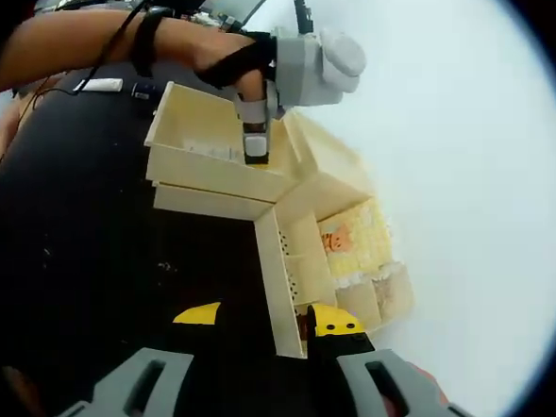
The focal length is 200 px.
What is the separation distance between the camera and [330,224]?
0.341 m

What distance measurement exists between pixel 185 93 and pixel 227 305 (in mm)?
283

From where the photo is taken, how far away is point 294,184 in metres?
0.254

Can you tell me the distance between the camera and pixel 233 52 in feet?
0.366

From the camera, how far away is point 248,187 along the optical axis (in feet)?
0.781

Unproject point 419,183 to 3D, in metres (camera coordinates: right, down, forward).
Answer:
(0.265, -0.048, 0.304)

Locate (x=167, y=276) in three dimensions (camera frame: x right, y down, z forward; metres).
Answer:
(-0.128, 0.079, 0.197)

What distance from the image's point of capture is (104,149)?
0.202 meters

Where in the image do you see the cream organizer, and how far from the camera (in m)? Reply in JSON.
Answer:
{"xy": [328, 241], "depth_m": 0.327}

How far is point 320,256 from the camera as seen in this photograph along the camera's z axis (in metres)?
0.290

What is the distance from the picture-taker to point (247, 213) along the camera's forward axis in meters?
0.295

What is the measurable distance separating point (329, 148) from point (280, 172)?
0.096 meters

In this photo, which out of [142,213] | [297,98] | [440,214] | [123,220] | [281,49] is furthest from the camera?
[440,214]

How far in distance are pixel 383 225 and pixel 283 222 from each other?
6.44 inches

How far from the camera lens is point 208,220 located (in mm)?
273

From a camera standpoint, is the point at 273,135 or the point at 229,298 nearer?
the point at 229,298

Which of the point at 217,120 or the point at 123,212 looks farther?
the point at 217,120

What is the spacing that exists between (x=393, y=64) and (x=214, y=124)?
0.465 metres
